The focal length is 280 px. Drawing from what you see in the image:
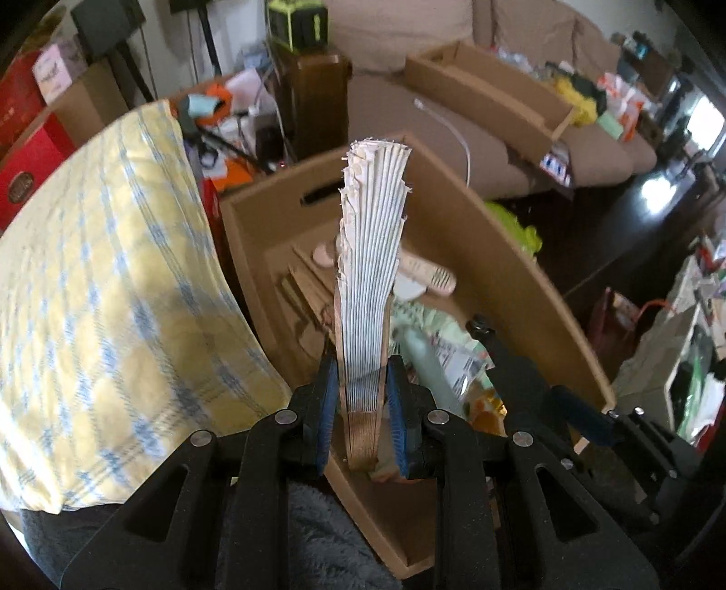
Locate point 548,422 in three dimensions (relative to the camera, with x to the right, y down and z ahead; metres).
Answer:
(0.097, 0.067, 0.109)

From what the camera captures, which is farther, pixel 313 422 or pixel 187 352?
pixel 187 352

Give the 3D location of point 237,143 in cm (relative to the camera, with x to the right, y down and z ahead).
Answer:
(-24.5, -29.5, 46.1)

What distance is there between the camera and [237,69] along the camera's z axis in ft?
2.23

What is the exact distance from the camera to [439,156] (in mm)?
435

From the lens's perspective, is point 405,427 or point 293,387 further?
point 293,387

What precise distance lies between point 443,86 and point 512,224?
0.33 m

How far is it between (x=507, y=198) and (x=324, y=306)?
0.49 m

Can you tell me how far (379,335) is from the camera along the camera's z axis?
10.5cm

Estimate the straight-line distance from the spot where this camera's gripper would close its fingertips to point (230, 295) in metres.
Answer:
0.11

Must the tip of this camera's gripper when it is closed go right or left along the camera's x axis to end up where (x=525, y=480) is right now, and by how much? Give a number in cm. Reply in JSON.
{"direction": "right", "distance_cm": 3.9}

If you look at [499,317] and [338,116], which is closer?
[499,317]

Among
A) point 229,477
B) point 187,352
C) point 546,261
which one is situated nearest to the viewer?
point 229,477

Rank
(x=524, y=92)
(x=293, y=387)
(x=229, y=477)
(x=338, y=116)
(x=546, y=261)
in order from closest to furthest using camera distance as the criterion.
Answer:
(x=229, y=477) < (x=293, y=387) < (x=338, y=116) < (x=524, y=92) < (x=546, y=261)

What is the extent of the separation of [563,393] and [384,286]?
134 mm

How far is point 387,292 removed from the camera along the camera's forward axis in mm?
99

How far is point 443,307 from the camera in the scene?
32.1 cm

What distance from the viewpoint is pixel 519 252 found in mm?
231

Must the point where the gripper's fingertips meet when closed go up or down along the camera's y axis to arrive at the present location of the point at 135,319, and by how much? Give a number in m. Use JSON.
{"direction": "up", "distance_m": 0.022}

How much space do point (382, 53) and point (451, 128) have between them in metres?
0.31

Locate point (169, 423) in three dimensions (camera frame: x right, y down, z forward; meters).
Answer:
(-0.079, 0.054, 0.086)

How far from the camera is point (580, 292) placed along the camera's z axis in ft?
2.56

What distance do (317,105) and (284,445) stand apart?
1.267 ft

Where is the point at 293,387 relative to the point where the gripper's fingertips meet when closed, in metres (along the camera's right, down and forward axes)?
(-0.046, 0.031, 0.052)

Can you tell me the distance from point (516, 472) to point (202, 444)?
0.08 m

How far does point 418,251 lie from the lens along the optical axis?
0.36 m

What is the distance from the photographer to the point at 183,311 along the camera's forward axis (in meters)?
0.12
